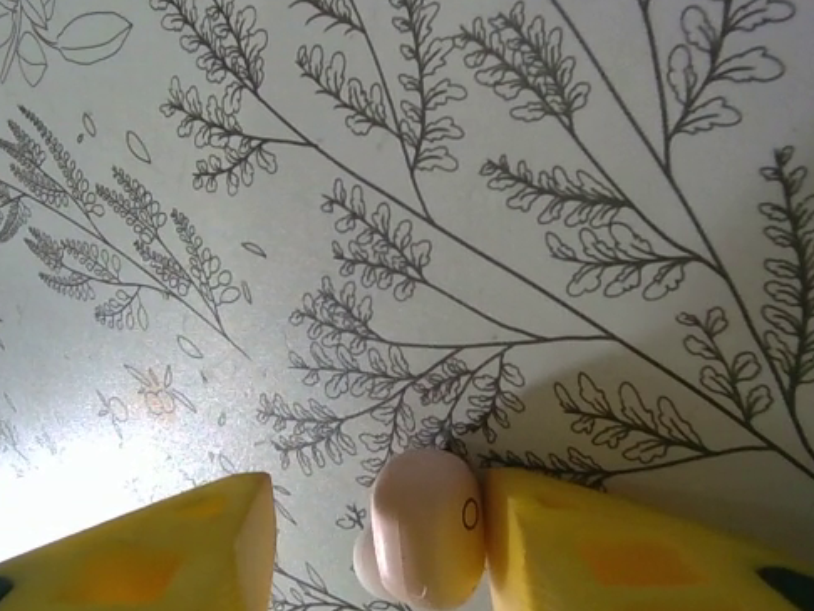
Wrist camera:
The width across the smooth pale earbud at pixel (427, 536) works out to 1.6 cm.
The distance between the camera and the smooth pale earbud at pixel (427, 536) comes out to 8.7 cm.
